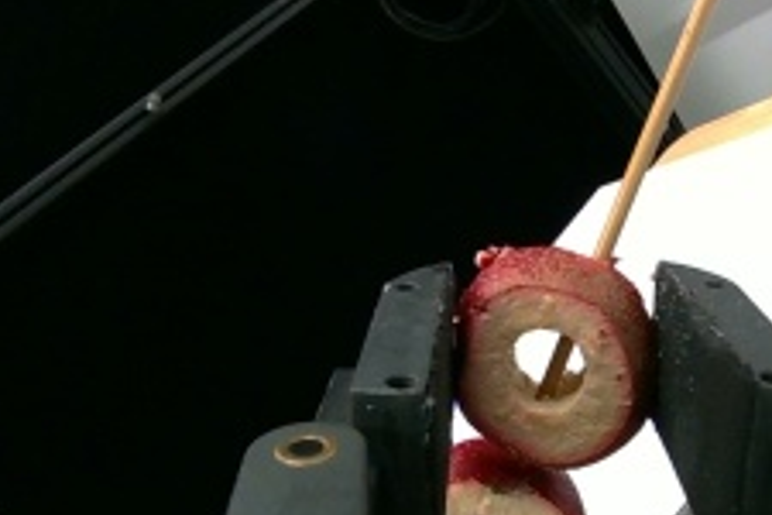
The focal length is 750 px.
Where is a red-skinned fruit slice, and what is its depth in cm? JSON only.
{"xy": [547, 290], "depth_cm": 8.7}
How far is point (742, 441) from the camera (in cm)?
7.3
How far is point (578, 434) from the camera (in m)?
0.090
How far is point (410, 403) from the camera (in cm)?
7.2
